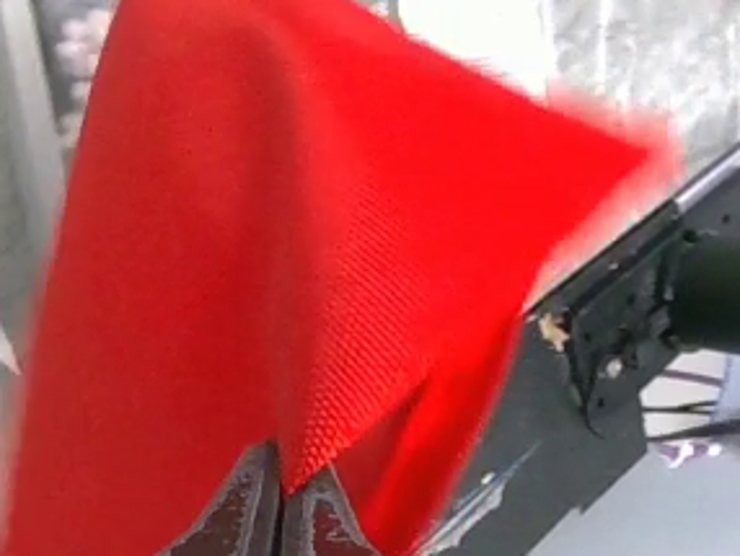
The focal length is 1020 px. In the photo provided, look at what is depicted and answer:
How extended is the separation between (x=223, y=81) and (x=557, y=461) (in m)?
0.384

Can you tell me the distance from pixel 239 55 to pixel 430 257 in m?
0.058

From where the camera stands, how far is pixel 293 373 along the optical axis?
0.447ft

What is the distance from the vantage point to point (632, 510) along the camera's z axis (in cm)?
57.8

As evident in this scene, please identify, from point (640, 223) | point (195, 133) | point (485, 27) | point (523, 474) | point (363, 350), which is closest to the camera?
point (363, 350)

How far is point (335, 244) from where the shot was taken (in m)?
0.143

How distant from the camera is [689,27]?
0.566 meters

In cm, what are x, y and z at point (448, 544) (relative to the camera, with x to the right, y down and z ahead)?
(3.7, 12.4, 46.5)

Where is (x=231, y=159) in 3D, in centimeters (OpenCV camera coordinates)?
(-2.3, -2.0, 17.0)

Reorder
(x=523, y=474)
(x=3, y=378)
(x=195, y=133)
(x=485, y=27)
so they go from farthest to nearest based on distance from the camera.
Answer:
(x=523, y=474)
(x=485, y=27)
(x=3, y=378)
(x=195, y=133)

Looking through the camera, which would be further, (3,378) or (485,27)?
(485,27)

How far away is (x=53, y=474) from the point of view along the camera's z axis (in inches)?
6.87

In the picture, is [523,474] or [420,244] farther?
[523,474]

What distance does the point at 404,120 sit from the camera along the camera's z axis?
161 mm

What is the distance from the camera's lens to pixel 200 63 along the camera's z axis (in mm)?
181

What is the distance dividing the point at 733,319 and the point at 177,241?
0.419m

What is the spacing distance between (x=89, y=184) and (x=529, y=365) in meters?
0.341

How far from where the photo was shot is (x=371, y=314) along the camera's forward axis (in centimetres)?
13.7

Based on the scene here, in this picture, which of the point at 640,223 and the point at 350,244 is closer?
the point at 350,244

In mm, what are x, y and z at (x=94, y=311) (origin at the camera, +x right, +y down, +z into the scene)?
(-49, 6, 177)

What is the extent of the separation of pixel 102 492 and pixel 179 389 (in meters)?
0.023

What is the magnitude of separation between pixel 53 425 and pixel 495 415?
327 mm

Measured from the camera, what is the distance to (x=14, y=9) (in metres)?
0.275
